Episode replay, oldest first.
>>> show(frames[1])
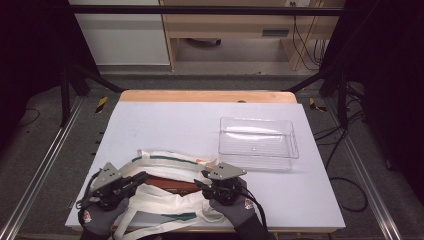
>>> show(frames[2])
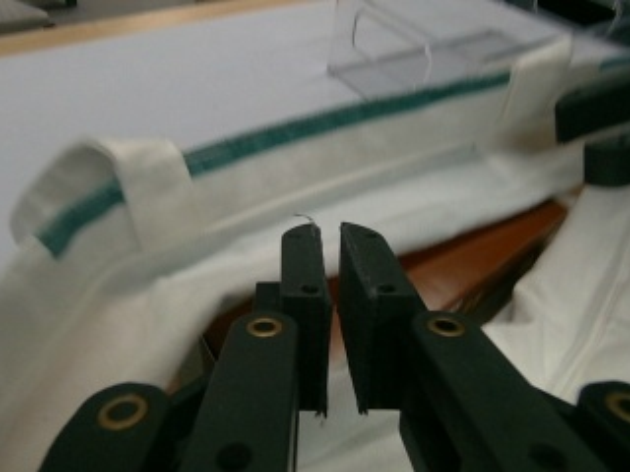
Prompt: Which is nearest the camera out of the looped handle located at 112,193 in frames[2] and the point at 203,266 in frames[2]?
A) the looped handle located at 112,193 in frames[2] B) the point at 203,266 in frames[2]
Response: A

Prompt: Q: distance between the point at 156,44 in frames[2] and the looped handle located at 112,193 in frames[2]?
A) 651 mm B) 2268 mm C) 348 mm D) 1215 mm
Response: C

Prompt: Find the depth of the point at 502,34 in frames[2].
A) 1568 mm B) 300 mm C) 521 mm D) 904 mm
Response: C

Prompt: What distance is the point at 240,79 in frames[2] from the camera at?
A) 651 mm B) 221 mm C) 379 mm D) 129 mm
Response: C

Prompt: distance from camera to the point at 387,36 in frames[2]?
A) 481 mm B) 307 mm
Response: A

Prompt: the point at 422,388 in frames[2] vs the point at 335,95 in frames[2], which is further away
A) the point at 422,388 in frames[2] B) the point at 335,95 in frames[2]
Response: B

